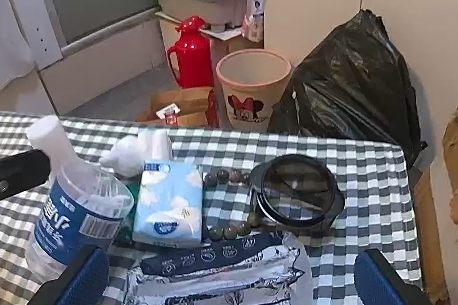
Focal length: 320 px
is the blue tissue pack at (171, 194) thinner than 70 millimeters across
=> yes
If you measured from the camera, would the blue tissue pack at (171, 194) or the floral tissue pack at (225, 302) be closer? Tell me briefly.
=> The floral tissue pack is closer.
